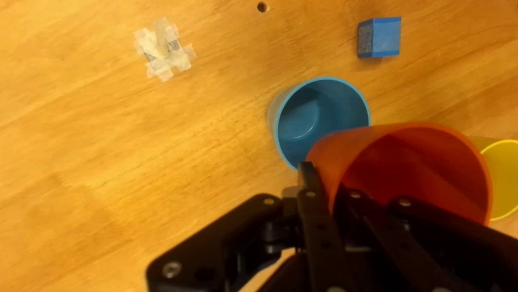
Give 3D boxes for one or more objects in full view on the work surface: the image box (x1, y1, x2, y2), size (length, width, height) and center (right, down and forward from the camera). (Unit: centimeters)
1. blue cube: [357, 17, 401, 58]; [3.4, 3.0, 3.0]; [11.3, -10.3, 28.7] cm

